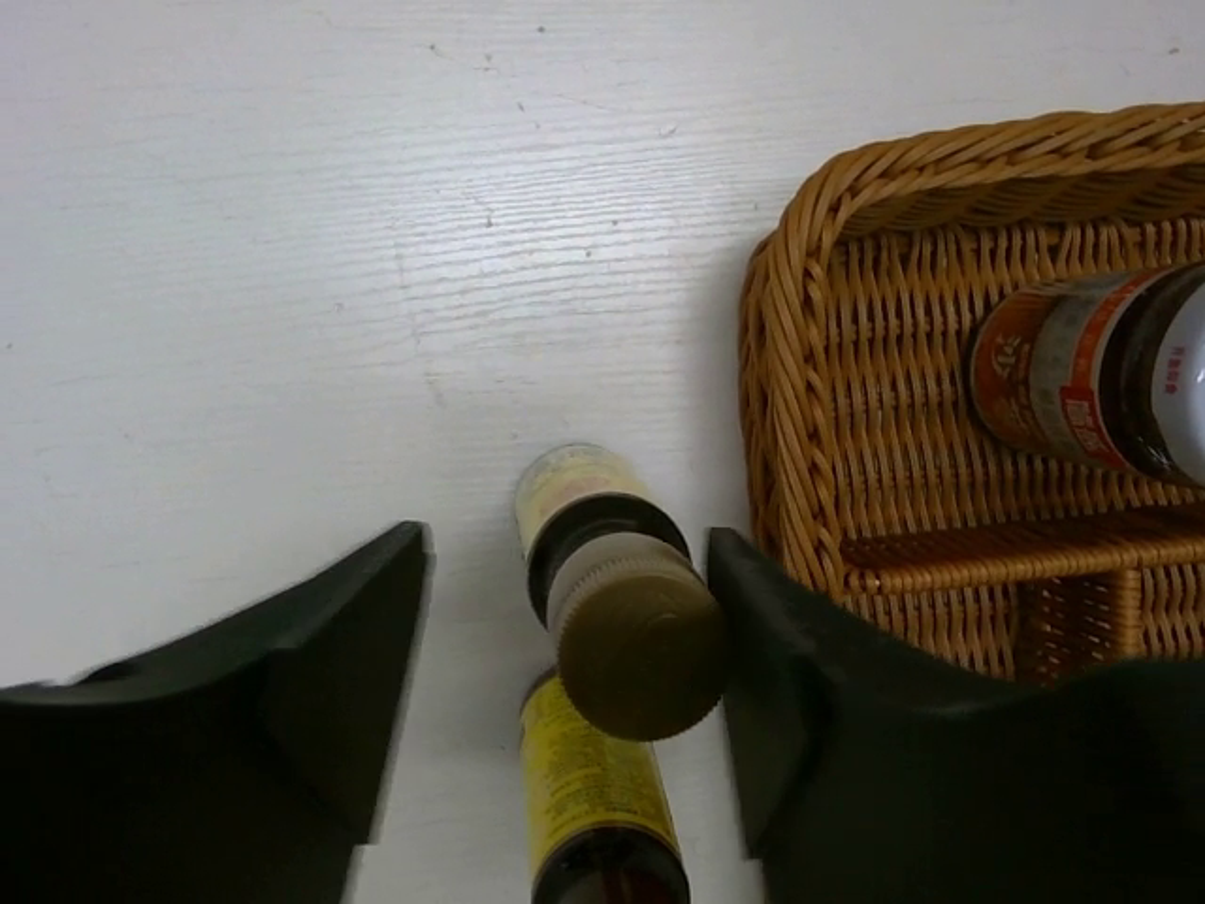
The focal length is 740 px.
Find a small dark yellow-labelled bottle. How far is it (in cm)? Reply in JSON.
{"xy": [605, 842], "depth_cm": 16.5}
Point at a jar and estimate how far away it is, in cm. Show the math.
Pixel: (1085, 366)
Endpoints: (1087, 279), (1087, 462)
Span in the image = 462 - 279 = 183 px
Actual span ~ 5.4 cm
Depth = focal length * actual span / span in the image = 740 * 5.4 / 183 = 21.8 cm
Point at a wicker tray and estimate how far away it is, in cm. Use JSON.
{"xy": [1023, 565], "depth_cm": 21.4}
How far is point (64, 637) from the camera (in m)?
0.25
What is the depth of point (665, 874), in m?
0.16
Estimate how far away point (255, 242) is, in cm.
24.5
